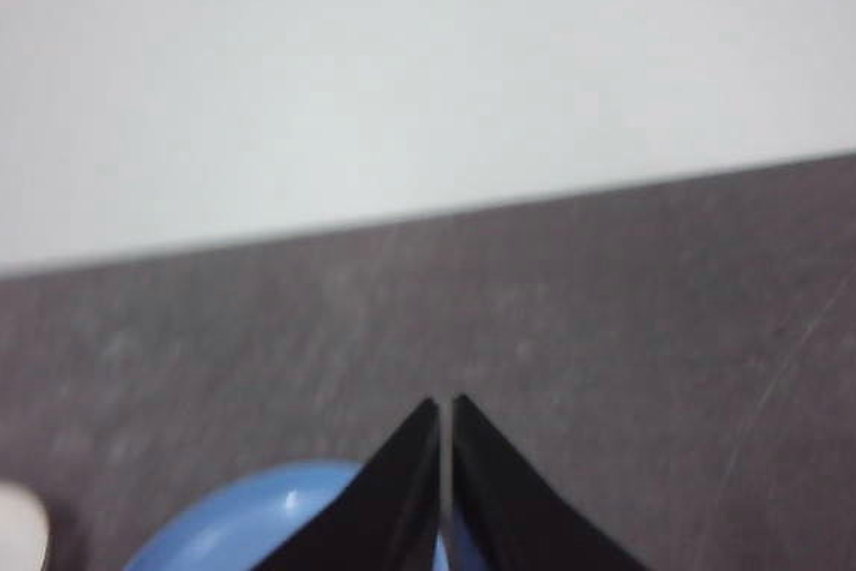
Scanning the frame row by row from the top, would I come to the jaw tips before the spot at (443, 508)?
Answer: Yes.
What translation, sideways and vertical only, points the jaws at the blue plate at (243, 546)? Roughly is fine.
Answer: Jog 12 cm left and 25 cm down.
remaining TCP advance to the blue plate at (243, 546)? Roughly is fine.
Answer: The blue plate at (243, 546): 22 cm.
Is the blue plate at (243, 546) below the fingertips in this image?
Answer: Yes.
